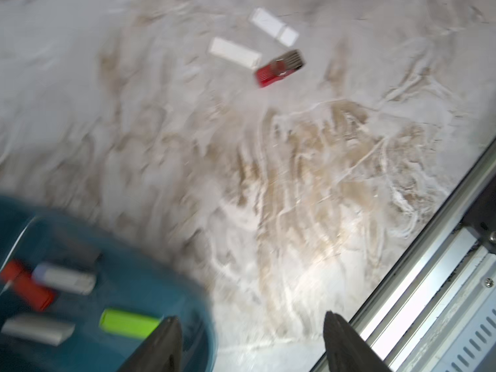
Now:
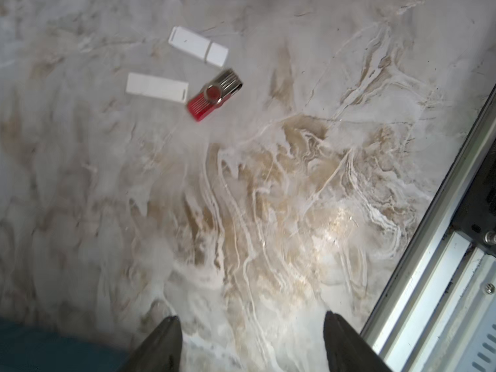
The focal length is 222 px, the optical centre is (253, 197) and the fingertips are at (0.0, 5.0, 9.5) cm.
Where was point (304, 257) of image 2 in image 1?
[330, 220]
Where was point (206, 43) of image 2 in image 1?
[280, 26]
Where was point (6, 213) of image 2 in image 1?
[91, 130]
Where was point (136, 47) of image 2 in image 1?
[222, 18]
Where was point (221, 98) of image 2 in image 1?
[284, 72]
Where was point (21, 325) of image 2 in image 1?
[84, 224]
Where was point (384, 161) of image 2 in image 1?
[412, 153]
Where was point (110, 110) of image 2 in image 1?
[192, 64]
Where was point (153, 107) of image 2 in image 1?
[227, 69]
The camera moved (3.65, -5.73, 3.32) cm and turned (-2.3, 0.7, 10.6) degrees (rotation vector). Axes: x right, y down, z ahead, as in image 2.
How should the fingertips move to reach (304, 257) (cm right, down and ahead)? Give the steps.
In image 1: (330, 220)
Lens distortion: small
With the camera's turn undone = (330, 220) rotated by (2.3, -0.7, -10.6) degrees = (329, 197)
Disparity in y = 197 − 257 = -60 px
Pixels from centre = 197 − 197 = 0 px
Depth = (focal length × move down − pixels from centre × move ahead) / disparity = (222 × (-5.73) − 0 × 3.32) / (-60) = (-1272.06 − 0) / (-60) = -1272.06 / (-60) = 21.2 cm
Right of the camera ≈ 4.9 cm
Down from the camera ≈ 5.4 cm
Offset = (right, down, depth) − fingertips = (4.9, 5.4, 21.2) − (0.0, 5.0, 9.5) = (4.9, 0.4, 11.7) cm
Is that point where the fingertips would close? no
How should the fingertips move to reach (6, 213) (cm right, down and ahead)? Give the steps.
In image 1: (91, 130)
Lens distortion: small
With the camera's turn undone = (91, 130) rotated by (2.3, -0.7, -10.6) degrees = (74, 152)
Disparity in x = 74 − 6 = 68 px
Pixels from centre = 74 − 253 = -179 px
Depth = (focal length × move right − pixels from centre × move ahead) / disparity = (222 × 3.65 − (-179) × 3.32) / 68 = (810.3 − (-594.28)) / 68 = 1404.58 / 68 = 20.7 cm
Right of the camera ≈ -23.2 cm
Down from the camera ≈ 1.3 cm
Offset = (right, down, depth) − fingertips = (-23.2, 1.3, 20.7) − (0.0, 5.0, 9.5) = (-23.2, -3.7, 11.2) cm
Is that point where the fingertips would close? no
